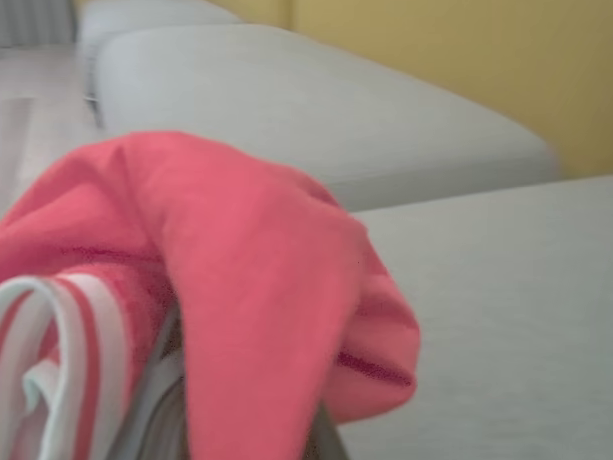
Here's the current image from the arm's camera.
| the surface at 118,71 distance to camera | 100 cm. |
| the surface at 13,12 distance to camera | 290 cm. |
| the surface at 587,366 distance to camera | 26 cm. |
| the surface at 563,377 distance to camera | 26 cm. |
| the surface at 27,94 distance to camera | 202 cm. |
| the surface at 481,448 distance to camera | 22 cm. |
